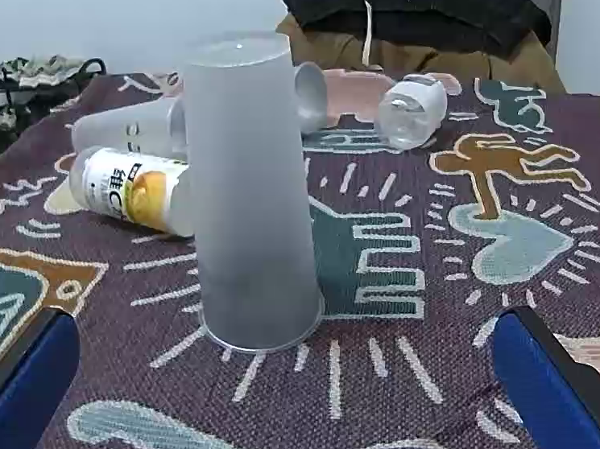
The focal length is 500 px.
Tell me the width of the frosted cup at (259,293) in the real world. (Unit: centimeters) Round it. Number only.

6

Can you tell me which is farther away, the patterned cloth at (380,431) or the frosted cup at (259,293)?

frosted cup

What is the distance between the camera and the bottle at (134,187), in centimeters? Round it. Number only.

40

